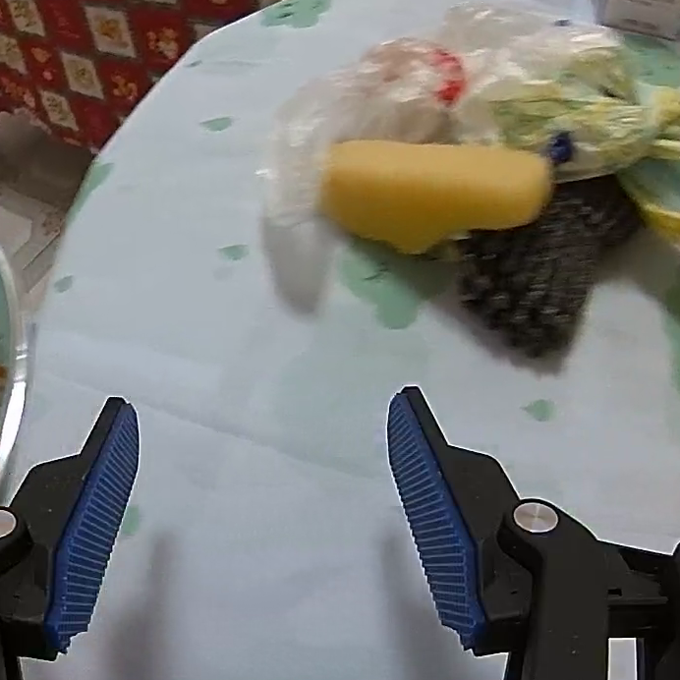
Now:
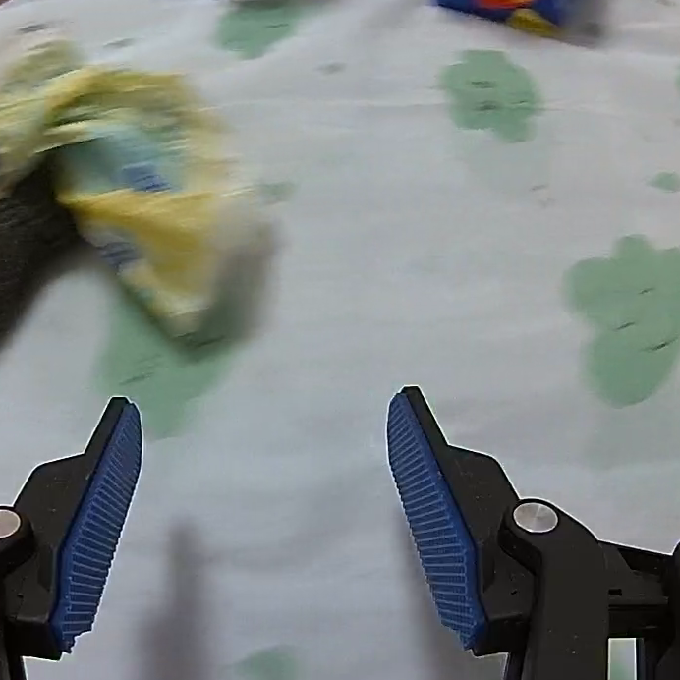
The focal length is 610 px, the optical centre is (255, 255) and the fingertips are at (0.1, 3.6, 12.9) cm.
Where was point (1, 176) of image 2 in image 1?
[574, 172]
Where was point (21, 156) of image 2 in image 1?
[609, 158]
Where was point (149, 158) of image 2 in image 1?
out of view
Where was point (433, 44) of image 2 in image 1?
out of view
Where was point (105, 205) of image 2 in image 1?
out of view
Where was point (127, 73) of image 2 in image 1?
out of view
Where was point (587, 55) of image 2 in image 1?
out of view
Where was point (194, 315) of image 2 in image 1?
out of view
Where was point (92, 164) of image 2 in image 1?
[674, 183]
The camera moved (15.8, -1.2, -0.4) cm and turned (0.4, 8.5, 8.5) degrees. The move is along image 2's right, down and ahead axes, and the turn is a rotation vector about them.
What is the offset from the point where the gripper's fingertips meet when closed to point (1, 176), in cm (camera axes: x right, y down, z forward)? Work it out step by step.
In image 1: (574, 172)
Lens distortion: too large to triangulate
Estimated depth ≈ 19.2 cm
Right of the camera ≈ -8.6 cm
Down from the camera ≈ -2.7 cm
Offset = (right, down, depth) - fingertips = (-8.6, -2.7, 19.2) - (0.1, 3.6, 12.9) = (-8.7, -6.3, 6.3) cm
Would the fingertips close on that exact spot? no
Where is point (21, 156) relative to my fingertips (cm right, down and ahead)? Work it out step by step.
In image 1: (609, 158)
Lens distortion: too large to triangulate
Estimated depth ≈ 18.5 cm
Right of the camera ≈ -7.6 cm
Down from the camera ≈ -3.2 cm
Offset = (right, down, depth) - fingertips = (-7.6, -3.2, 18.5) - (0.1, 3.6, 12.9) = (-7.7, -6.8, 5.6) cm
Would the fingertips close on that exact spot? no
